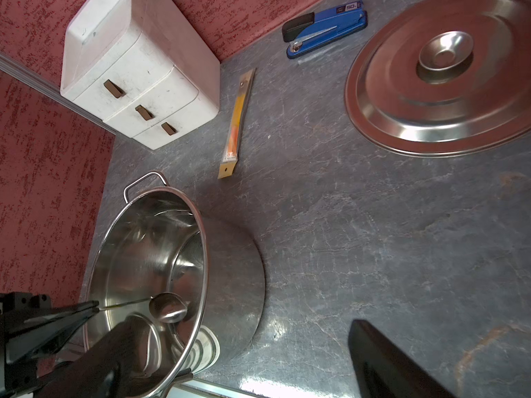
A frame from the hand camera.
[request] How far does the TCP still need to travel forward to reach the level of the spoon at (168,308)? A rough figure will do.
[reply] 24 centimetres.
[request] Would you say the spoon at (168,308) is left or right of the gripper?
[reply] Left.
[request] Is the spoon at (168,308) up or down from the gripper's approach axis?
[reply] Down.
